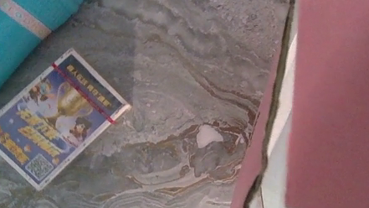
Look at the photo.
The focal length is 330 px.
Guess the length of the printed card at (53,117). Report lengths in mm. I'd say 87 millimeters.
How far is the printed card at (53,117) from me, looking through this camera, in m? 0.235 meters from the camera.
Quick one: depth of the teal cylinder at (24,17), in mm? That's 217 millimeters.
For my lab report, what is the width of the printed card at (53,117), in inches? Something like 2.4 inches.
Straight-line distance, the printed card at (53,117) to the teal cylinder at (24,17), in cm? Estimated: 7.0 centimeters.
